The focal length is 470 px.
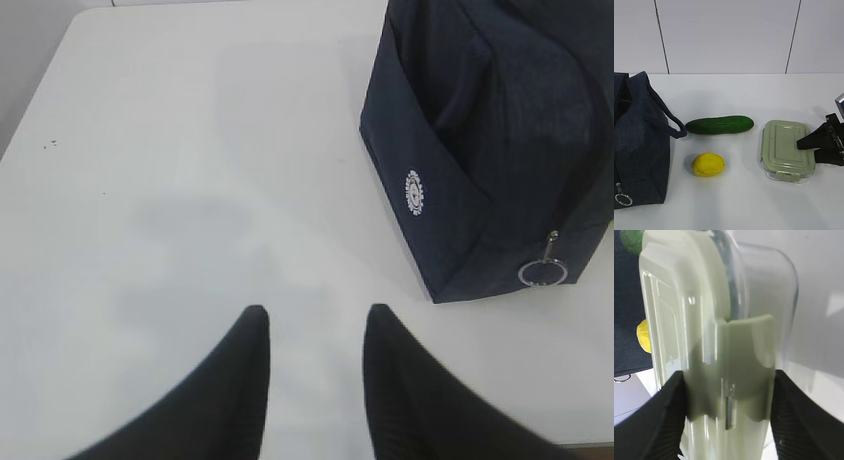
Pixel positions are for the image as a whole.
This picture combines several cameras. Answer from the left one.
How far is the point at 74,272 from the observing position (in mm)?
358

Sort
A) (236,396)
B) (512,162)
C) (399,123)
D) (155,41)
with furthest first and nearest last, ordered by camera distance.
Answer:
1. (155,41)
2. (399,123)
3. (512,162)
4. (236,396)

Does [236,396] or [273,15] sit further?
[273,15]

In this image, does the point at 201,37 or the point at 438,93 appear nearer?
the point at 438,93

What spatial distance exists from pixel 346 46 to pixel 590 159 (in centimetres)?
37.7

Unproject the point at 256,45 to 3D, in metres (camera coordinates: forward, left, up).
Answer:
(0.558, 0.063, 0.202)

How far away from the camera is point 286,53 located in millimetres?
548

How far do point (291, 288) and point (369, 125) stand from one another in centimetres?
16.8

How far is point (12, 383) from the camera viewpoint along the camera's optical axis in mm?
305

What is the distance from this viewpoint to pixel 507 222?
0.875ft

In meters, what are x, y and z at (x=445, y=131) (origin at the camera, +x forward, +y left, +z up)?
(0.285, -0.082, 0.051)

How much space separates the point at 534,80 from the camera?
23.2 cm

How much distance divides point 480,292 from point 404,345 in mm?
251

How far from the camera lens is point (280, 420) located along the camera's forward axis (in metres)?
0.290

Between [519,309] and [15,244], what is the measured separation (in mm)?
386

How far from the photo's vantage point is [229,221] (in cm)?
38.9

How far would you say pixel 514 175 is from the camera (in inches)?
9.70
